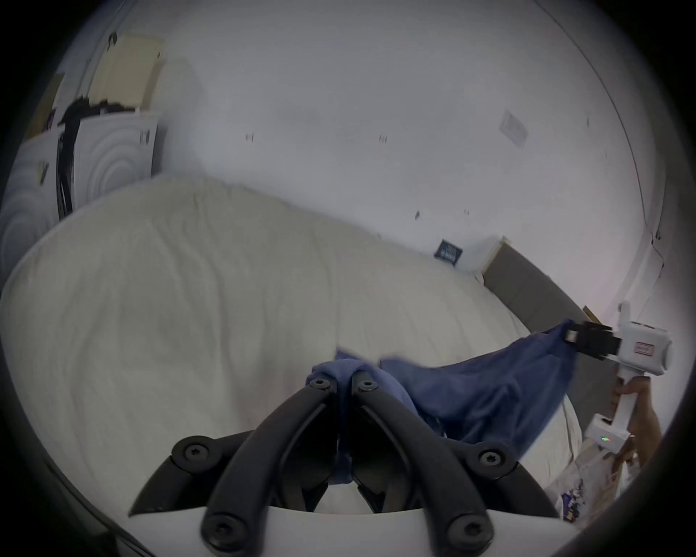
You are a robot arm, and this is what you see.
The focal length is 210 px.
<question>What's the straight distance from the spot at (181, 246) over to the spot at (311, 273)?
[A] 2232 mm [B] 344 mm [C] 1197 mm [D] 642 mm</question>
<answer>[B] 344 mm</answer>
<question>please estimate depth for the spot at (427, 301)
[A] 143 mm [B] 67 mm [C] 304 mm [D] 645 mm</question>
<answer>[D] 645 mm</answer>
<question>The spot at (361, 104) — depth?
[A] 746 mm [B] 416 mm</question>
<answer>[A] 746 mm</answer>
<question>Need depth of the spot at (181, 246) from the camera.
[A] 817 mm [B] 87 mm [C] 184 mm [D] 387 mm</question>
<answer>[D] 387 mm</answer>
